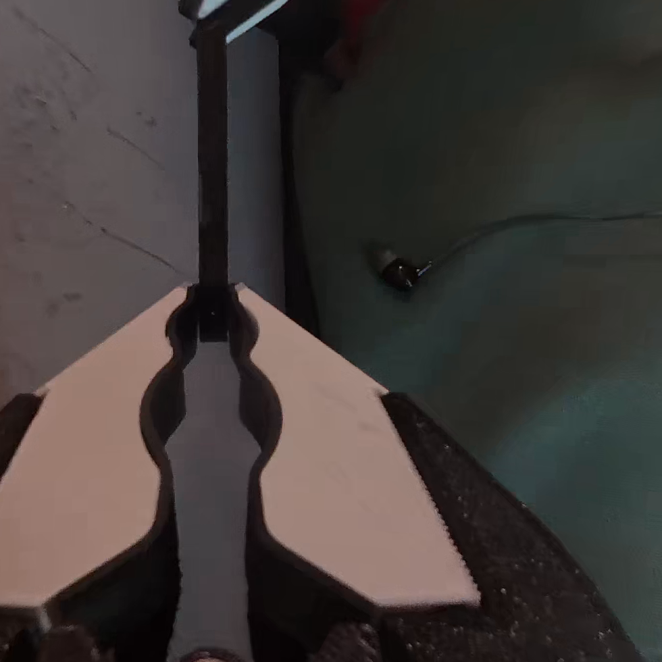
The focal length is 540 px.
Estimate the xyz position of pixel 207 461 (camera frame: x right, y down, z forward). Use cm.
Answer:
(-4.6, 4.7, 18.9)

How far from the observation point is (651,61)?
233 millimetres

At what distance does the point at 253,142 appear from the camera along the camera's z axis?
25.6 cm

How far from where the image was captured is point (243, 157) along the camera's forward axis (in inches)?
9.72

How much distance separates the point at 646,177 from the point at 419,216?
0.08 metres

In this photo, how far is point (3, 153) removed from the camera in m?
0.14

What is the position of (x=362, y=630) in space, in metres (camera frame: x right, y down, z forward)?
(0.003, 0.033, 0.062)

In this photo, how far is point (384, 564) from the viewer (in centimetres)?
7.0

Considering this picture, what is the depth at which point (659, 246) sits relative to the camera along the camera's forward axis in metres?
0.21

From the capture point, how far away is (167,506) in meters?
0.07

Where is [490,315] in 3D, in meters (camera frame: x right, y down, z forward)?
(0.056, -0.006, 0.220)

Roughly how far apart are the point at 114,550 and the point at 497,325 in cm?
17.9

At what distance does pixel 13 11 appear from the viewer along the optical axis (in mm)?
149

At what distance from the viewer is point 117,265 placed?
167 mm

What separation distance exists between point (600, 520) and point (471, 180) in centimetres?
13.3
